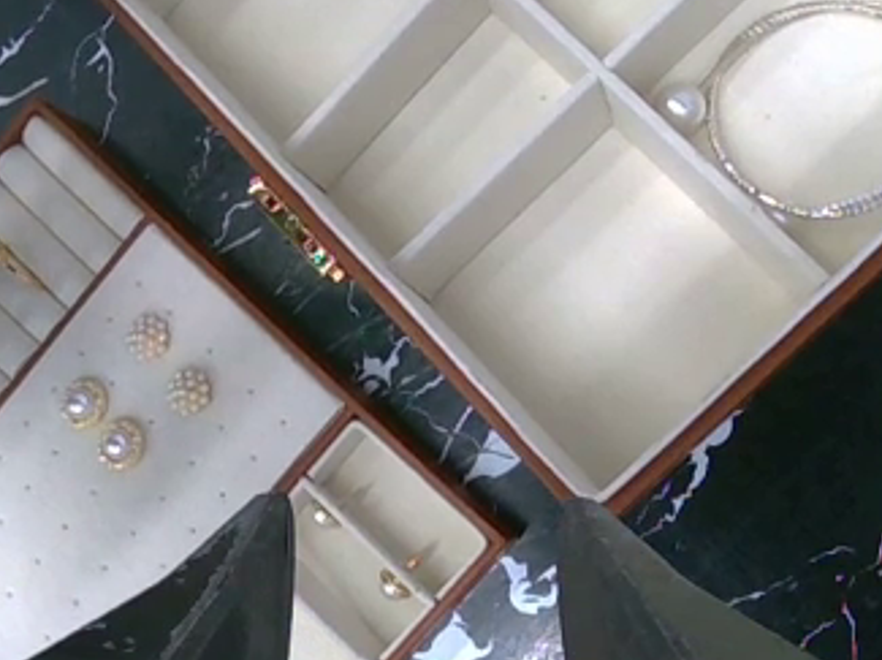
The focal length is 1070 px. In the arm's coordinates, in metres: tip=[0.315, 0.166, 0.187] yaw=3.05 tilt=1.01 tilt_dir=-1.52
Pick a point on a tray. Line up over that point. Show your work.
Tray: pixel (99, 506)
Going straight down, the gripper lands at: (561, 517)
Offset right in the picture ≈ -0.142 m
Offset up in the picture ≈ 0.005 m
Picture right, in the arm's axes = (cos(yaw), sin(yaw)) = (cos(3.05), sin(3.05)) = (-0.996, 0.091)
Picture up, in the arm's axes = (-sin(yaw), cos(yaw)) = (-0.091, -0.996)
Move = offset right * picture right + offset up * picture up = -0.142 * (-0.996, 0.091) + 0.005 * (-0.091, -0.996) = (0.141, -0.018) m
Goal = tip + move = (0.315, 0.166) + (0.141, -0.018) = (0.456, 0.148) m
Length of the move = sqrt(0.141^2 + (-0.018)^2) = 0.142 m
Lined up to begin with (within 0.02 m)? 0.142 >= 0.02, so no
